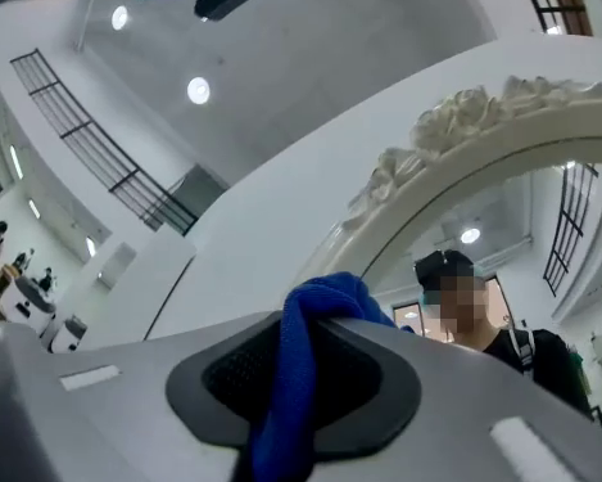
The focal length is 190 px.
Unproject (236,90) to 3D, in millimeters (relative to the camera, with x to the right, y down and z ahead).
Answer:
(-1240, -2847, 2939)

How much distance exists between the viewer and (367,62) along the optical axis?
7.840 ft

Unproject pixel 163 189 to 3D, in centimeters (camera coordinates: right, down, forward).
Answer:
(-274.8, -95.6, 328.2)

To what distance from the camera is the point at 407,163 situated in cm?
17.2

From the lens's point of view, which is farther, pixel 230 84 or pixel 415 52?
pixel 230 84

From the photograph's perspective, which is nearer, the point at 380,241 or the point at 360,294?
the point at 360,294

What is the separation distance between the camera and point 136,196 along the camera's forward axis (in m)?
2.940

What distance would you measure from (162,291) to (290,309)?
1.080 m

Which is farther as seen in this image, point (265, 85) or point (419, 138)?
point (265, 85)

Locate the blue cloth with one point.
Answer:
[284, 393]

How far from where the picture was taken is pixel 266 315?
0.103 metres

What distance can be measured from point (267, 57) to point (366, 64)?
1.753 m

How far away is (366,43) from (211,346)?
158.87 inches

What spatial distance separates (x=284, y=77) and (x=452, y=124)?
3.838m

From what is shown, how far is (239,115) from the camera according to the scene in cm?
330.2

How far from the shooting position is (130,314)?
0.732 m

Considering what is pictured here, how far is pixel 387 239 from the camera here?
17.7 centimetres

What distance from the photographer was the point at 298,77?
2726mm
